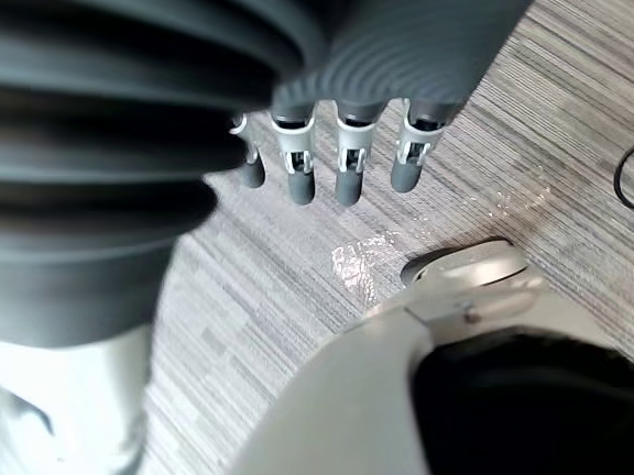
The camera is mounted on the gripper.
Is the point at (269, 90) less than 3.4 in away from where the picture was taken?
Yep.
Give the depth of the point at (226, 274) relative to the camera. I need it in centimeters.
66.6 cm.
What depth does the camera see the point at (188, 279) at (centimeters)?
69.1 cm.
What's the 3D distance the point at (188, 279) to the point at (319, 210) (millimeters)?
319 mm.
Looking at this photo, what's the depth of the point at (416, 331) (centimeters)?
17.7 cm.
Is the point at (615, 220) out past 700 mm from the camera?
Nope.
